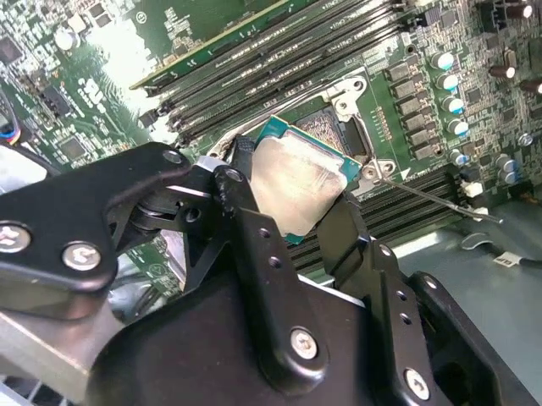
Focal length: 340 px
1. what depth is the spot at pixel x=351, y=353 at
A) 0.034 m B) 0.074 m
B
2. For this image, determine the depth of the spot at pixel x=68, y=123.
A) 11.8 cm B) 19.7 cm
B
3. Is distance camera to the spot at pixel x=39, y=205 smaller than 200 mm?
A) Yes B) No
A
